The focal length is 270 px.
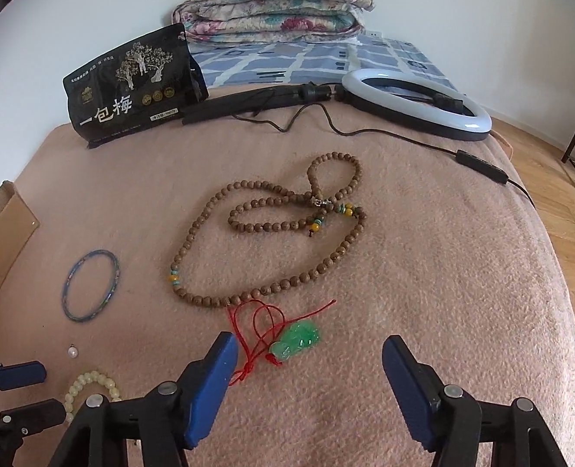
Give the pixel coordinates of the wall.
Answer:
(67, 16)

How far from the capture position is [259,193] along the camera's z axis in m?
0.228

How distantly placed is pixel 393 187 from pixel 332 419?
0.634 feet

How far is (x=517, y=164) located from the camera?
2.730ft

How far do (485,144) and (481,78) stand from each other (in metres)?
1.321

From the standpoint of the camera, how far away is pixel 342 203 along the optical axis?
0.700ft

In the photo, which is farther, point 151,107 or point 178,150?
point 151,107

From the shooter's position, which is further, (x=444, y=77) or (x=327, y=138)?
(x=444, y=77)

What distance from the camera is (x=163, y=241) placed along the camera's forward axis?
0.202 meters

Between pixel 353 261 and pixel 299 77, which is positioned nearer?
pixel 353 261

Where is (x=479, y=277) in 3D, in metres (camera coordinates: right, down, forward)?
(0.142, 0.029, 0.159)

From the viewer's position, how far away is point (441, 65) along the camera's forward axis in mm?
1062

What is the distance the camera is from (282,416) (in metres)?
0.117

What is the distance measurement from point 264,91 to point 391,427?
0.385 m

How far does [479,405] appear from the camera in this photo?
5.1 cm

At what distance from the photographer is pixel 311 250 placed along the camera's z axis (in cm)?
18.4

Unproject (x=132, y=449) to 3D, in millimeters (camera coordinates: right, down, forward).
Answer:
(-100, 126, 101)

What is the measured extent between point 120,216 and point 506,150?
1.750 ft
